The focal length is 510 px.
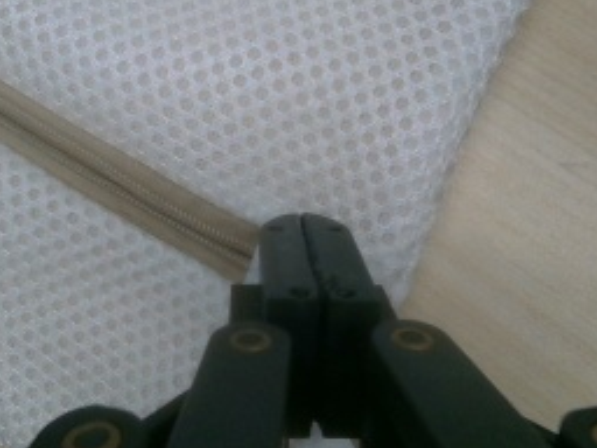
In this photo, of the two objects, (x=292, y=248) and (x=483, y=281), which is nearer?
(x=292, y=248)

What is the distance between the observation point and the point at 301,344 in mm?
73

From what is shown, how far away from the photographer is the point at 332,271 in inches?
3.04

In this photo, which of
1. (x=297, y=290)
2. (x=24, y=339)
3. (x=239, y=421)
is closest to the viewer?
(x=239, y=421)

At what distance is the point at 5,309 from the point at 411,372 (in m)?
0.079

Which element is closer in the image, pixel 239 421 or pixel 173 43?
pixel 239 421

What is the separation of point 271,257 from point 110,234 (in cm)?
3.5

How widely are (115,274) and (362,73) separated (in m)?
0.060

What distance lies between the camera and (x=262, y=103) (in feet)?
0.314

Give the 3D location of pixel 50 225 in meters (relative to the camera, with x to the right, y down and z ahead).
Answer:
(-0.048, 0.000, 0.095)

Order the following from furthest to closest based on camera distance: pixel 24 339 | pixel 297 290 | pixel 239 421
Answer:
pixel 24 339, pixel 297 290, pixel 239 421

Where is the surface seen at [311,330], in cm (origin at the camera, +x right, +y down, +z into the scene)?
(0.2, 1.5, 7.2)

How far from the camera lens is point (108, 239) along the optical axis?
0.310 feet

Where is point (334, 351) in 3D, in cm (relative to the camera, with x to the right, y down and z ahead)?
(0.5, 1.8, 7.3)

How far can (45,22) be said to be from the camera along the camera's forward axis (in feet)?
0.320

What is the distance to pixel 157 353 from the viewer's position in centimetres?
9.3

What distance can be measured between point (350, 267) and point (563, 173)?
0.061 meters

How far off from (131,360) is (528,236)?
0.279 ft

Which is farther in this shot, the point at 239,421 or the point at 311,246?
the point at 311,246

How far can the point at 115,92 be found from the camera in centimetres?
9.7

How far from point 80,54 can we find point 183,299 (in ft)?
0.172

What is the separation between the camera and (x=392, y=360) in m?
0.064

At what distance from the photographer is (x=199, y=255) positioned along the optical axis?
0.310 feet
